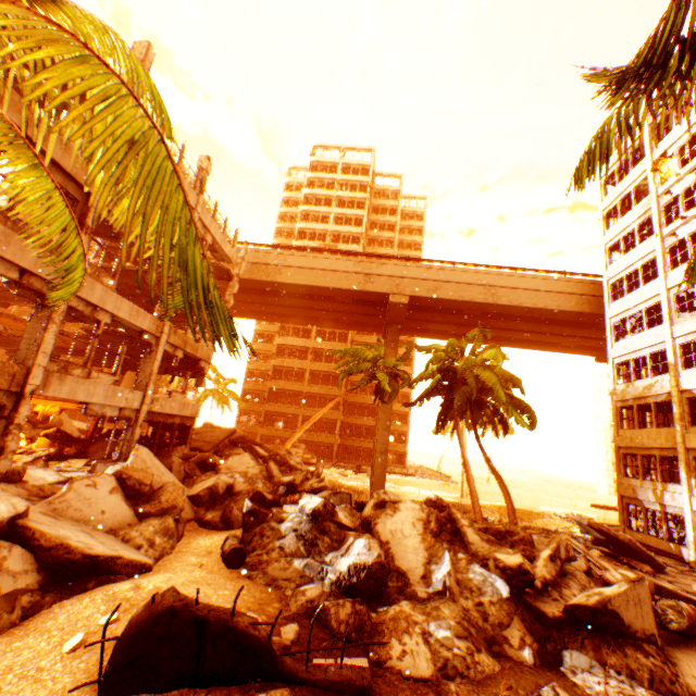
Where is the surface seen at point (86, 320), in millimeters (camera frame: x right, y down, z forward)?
(-10904, -1156, 14508)

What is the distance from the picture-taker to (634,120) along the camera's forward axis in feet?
17.3

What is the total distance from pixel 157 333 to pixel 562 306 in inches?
1169

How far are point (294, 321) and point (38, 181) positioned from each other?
37.4 m

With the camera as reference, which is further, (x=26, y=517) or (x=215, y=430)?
(x=215, y=430)

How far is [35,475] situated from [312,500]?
800 centimetres

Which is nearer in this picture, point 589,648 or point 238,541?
point 589,648

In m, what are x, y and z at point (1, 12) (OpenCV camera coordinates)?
(-2.55, -2.47, 2.56)

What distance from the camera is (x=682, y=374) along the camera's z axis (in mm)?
18906

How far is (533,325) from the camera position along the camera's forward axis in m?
32.9

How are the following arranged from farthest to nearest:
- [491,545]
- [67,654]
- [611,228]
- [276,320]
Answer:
[276,320], [611,228], [491,545], [67,654]

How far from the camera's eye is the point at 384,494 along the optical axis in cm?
1078

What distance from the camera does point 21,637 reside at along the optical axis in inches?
198

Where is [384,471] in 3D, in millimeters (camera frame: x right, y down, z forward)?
(3106, 10524, 29672)

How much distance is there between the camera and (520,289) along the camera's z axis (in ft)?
95.9

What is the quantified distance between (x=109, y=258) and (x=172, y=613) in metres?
23.7

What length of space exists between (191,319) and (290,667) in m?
5.08

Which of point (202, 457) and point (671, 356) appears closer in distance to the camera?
point (202, 457)

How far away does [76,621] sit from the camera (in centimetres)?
546

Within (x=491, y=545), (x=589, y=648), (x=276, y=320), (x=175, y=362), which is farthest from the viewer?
(x=276, y=320)

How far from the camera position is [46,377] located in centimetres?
963

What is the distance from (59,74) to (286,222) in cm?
6289

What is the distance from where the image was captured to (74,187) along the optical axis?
9.98 metres
